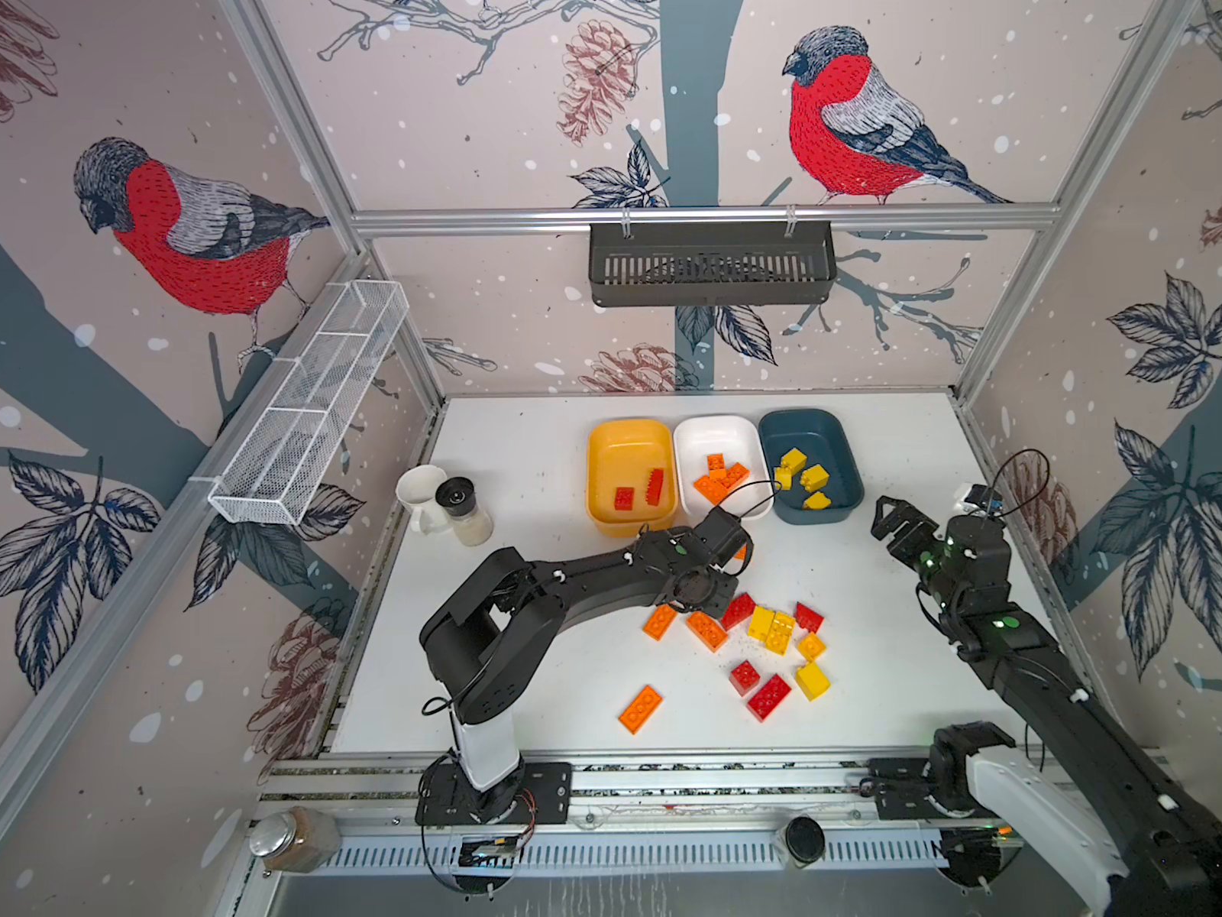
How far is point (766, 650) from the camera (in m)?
0.869
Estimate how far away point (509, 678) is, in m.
0.463
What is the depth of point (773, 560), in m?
0.984
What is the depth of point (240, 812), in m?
0.720
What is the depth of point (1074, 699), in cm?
51.0
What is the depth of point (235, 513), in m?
0.663
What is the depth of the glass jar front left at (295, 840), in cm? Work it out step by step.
Edges: (295, 806), (295, 874)
Actual span ≈ 7.6 cm
Span in pixels = 874 − 806 = 68 px
Focal length ≈ 560 px
Depth = focal length × actual span / span in pixels = 560 × 7.6 / 68 = 62.6 cm
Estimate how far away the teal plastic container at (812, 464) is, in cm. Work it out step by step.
Edges: (801, 405), (824, 523)
Actual span ≈ 24.3 cm
Span in pixels = √((824 − 801)² + (523 − 405)²) = 120 px
Depth = focal length × actual span / span in pixels = 560 × 24.3 / 120 = 113.4 cm
